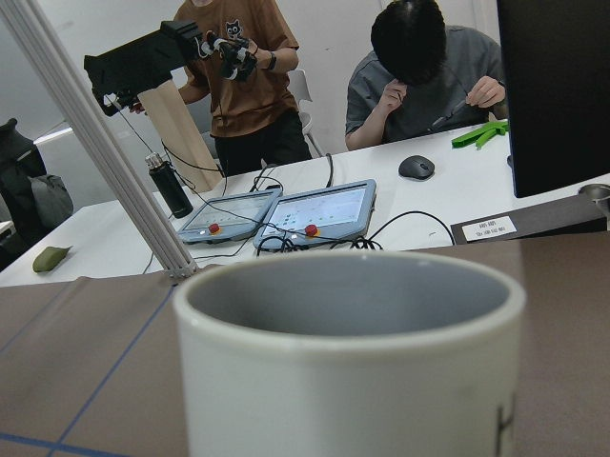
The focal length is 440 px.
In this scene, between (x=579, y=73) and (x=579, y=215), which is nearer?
(x=579, y=73)

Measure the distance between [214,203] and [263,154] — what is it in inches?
21.27

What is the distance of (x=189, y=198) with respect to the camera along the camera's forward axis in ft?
5.206

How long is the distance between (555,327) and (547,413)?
116 millimetres

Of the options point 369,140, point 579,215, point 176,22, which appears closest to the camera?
point 579,215

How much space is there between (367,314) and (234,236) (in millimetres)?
1051

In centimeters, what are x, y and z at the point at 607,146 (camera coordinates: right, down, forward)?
(44.7, -12.0, 64.8)

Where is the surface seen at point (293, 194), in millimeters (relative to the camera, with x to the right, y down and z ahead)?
(-35, -91, 1245)

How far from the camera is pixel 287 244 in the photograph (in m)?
1.042

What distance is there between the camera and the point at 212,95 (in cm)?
184.2

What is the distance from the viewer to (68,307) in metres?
0.999

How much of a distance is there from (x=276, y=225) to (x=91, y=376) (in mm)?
551

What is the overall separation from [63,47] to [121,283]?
51.1 centimetres

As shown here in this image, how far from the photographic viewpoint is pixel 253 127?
1825 mm

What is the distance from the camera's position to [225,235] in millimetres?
1193

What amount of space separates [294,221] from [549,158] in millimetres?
616

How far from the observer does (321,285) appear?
15.0 centimetres

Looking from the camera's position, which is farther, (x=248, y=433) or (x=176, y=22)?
(x=176, y=22)

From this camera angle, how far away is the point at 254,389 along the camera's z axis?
0.276 feet

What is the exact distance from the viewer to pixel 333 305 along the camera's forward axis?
0.495 ft

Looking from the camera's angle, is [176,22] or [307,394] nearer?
[307,394]

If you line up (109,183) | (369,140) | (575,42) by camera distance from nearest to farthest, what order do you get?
(575,42) < (109,183) < (369,140)

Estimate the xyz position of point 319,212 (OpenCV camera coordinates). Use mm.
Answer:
(37, -36, 1114)
